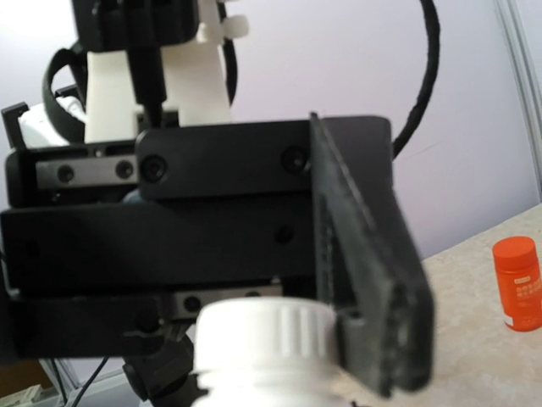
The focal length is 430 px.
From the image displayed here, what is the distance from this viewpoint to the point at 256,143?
0.120 meters

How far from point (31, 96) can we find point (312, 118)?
2.197ft

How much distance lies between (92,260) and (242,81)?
1.991ft

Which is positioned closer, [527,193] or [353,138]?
[353,138]

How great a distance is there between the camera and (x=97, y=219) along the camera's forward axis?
0.409ft

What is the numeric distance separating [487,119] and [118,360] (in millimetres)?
824

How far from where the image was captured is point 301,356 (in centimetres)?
7.4

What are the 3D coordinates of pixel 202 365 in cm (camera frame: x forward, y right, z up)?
(7.8, -1.2, -3.0)

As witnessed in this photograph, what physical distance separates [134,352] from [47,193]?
0.060 m

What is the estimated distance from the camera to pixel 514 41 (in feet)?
2.402

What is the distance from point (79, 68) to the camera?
196mm

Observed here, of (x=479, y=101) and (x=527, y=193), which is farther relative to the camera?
(x=527, y=193)

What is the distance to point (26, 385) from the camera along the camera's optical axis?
772mm

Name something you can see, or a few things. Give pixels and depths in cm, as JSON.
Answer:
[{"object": "orange bottle", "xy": [517, 284], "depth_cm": 45.3}]

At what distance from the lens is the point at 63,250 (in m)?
0.125

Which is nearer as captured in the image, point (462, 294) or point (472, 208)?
point (462, 294)

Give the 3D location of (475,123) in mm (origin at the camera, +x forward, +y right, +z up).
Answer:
(769, 398, 153)

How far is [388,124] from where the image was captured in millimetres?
110
